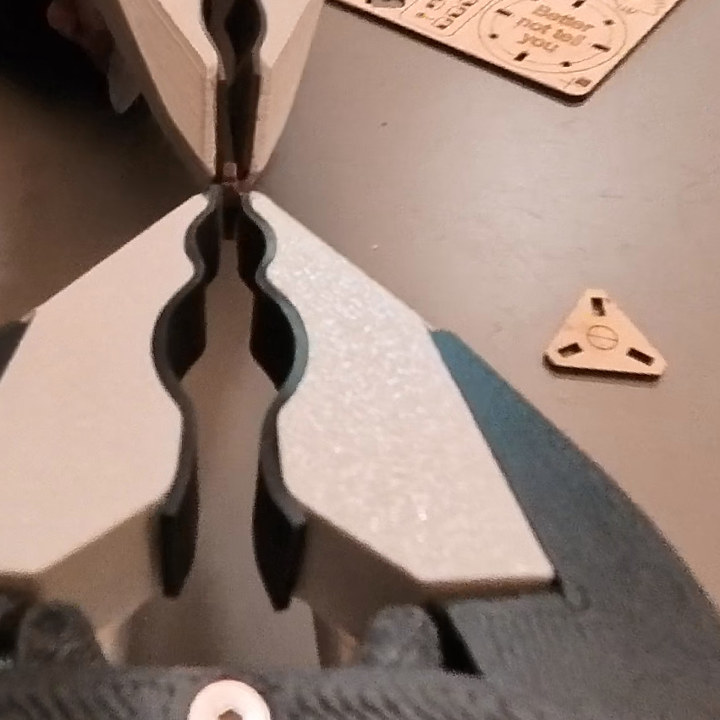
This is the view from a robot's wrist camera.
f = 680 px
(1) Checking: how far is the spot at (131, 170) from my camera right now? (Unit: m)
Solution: 0.238 metres
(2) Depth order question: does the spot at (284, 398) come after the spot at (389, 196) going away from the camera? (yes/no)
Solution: No
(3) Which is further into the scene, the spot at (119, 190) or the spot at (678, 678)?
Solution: The spot at (119, 190)
